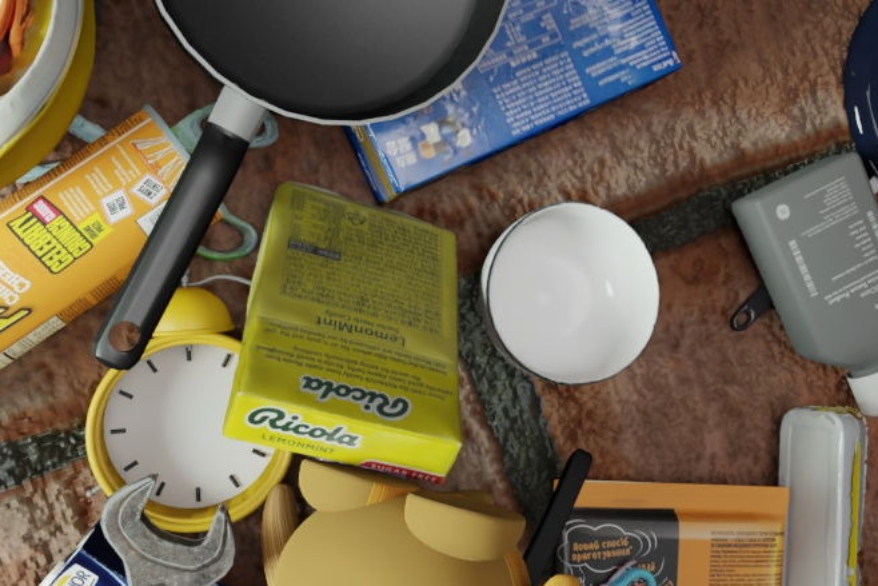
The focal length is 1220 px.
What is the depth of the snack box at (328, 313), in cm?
69.5
